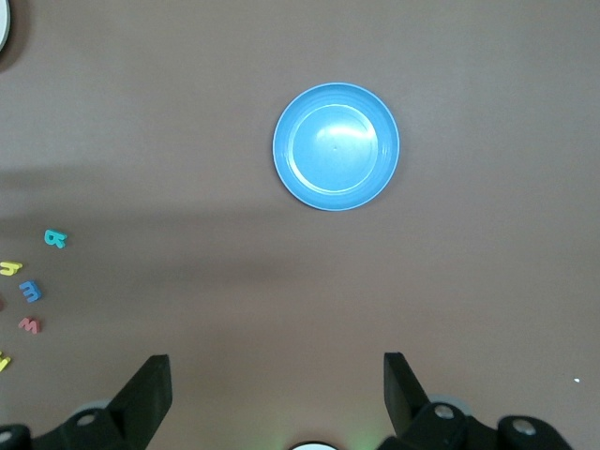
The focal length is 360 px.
1. The blue plate at (335, 146): less than 30 cm from camera?
no
2. Check whether the distance from the camera to the surface at (483, 117) exceeds 100 cm.
no
3. How far into the scene is the surface at (546, 191), counting from the camera? In cm, please.
about 58.7 cm
